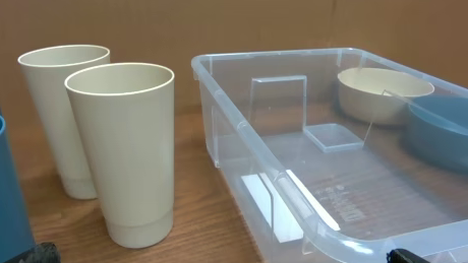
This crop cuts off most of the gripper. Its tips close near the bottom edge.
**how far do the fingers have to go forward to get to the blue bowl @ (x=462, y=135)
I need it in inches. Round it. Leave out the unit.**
10

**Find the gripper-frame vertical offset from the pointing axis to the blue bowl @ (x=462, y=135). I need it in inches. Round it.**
down by 3

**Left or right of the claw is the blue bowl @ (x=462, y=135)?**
right

